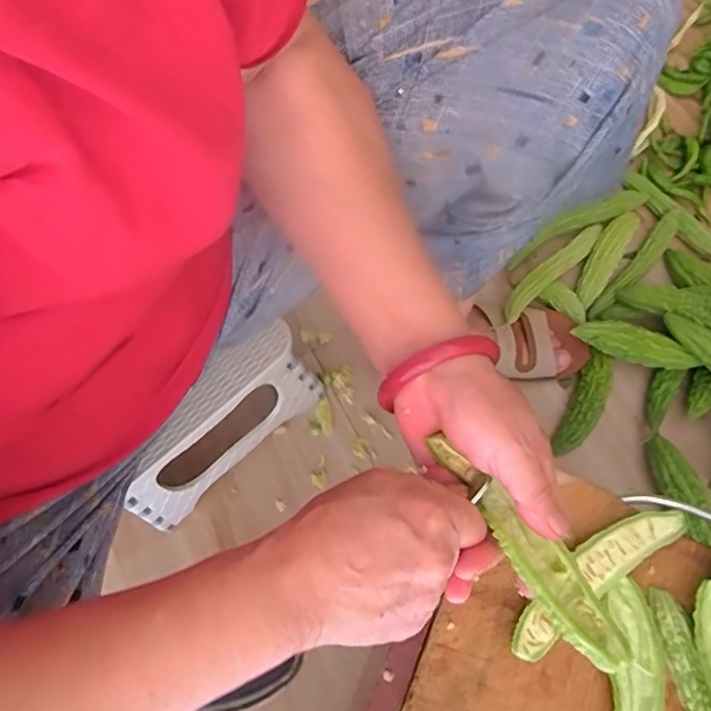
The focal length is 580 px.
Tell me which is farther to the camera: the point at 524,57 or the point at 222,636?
the point at 524,57

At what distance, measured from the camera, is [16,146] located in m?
0.197

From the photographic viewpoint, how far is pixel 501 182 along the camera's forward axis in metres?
0.380

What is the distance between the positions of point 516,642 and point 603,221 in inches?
21.91

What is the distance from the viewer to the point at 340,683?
1.969 ft

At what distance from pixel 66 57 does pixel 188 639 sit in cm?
22.6

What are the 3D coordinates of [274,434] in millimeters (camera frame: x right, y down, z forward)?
(-96, 94, 685)

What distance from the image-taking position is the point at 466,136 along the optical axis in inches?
14.09

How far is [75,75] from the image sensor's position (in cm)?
19.1

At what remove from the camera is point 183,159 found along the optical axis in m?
0.229

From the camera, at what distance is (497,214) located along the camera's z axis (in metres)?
0.410

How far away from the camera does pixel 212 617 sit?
0.826 ft

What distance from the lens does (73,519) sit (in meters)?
0.349

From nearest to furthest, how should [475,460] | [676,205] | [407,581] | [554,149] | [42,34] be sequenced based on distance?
[42,34] < [407,581] < [475,460] < [554,149] < [676,205]

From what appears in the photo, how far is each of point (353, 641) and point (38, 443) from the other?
188mm

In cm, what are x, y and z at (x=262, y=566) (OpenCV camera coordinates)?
(-4.3, 9.8, 26.7)

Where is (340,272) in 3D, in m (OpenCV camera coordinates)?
(-0.008, -0.048, 0.334)

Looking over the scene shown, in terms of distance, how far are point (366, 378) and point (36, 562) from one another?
42.3 centimetres

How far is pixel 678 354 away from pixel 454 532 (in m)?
0.483

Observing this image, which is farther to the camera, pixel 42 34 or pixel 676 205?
pixel 676 205

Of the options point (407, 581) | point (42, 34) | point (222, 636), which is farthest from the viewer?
point (407, 581)

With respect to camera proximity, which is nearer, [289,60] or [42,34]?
[42,34]

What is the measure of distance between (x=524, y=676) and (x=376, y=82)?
1.303ft
